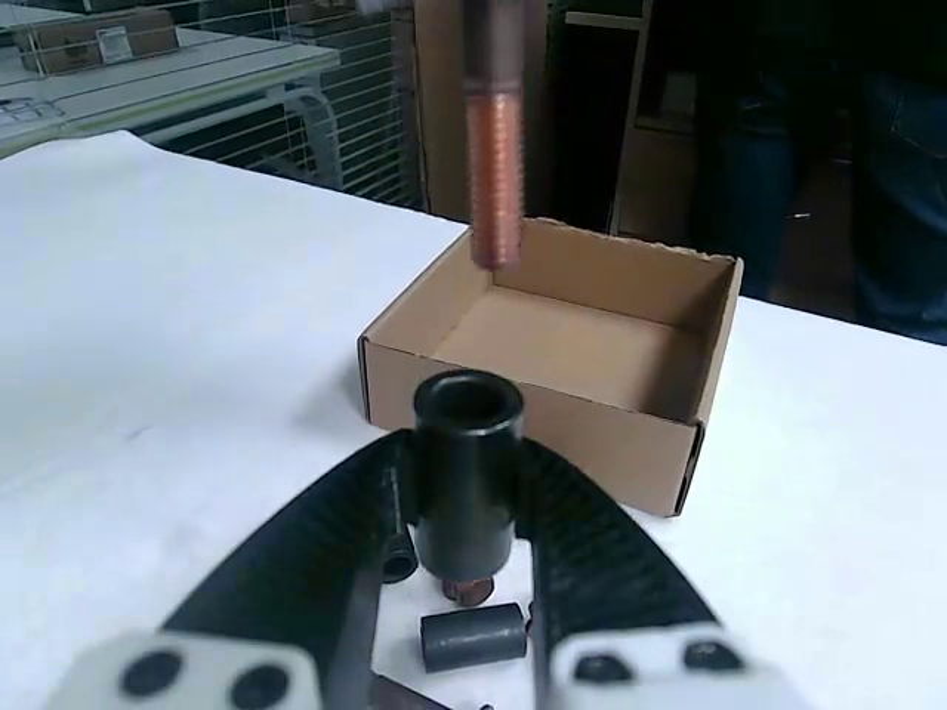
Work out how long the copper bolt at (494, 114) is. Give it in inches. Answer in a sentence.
The longest measurement of the copper bolt at (494, 114) is around 1.1 inches.

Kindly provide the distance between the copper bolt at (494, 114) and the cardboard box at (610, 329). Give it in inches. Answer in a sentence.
The distance from the copper bolt at (494, 114) to the cardboard box at (610, 329) is 12.0 inches.

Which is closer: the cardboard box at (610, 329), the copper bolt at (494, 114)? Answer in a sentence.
Of the two, the cardboard box at (610, 329) and the copper bolt at (494, 114), the one nearest the camera is the copper bolt.

